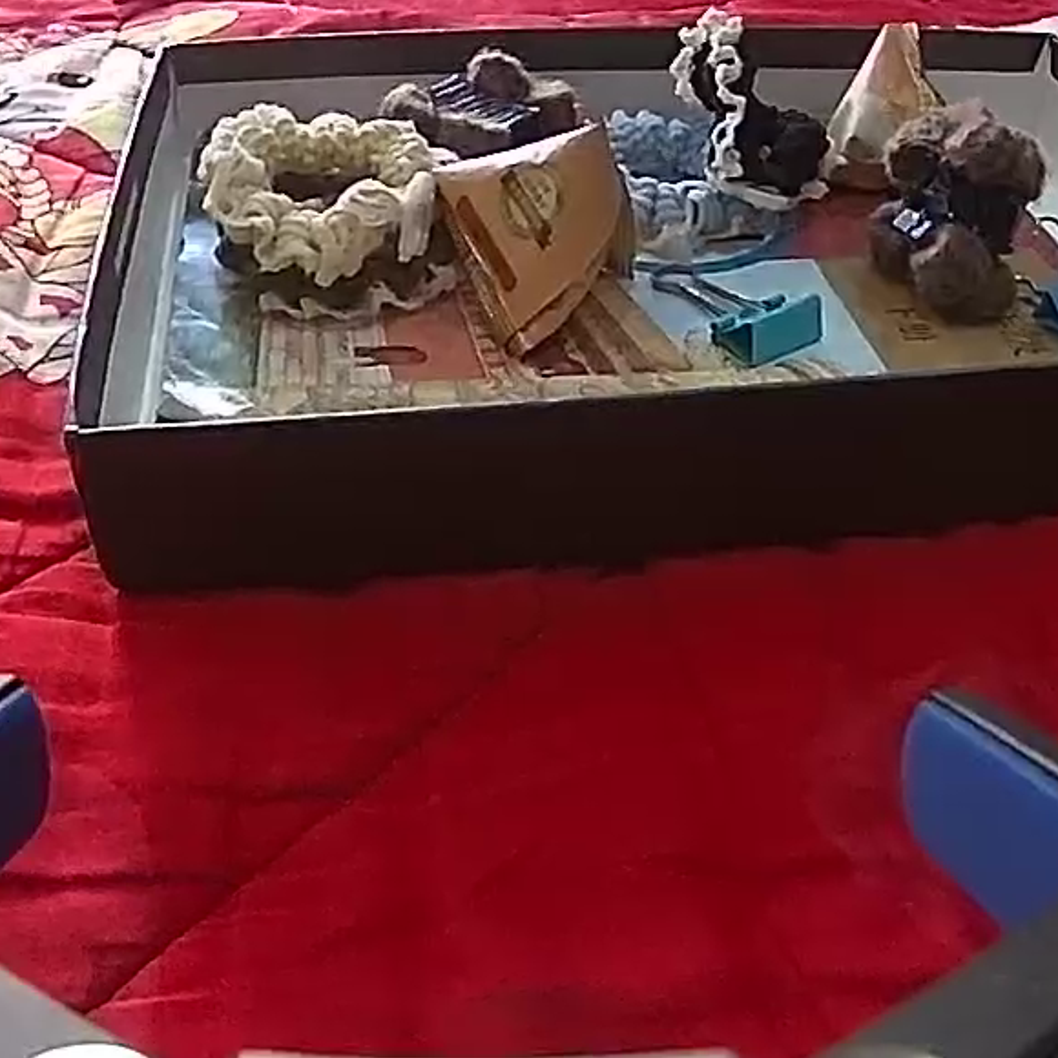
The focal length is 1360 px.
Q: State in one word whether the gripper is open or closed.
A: Open
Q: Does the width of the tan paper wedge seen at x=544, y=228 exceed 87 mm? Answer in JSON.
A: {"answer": false}
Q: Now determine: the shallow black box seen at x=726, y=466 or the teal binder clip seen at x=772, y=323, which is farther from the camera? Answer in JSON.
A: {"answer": "teal binder clip"}
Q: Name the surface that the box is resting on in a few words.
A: Red fabric with a printed pattern
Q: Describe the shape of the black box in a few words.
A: Shallow, open-topped rectangle
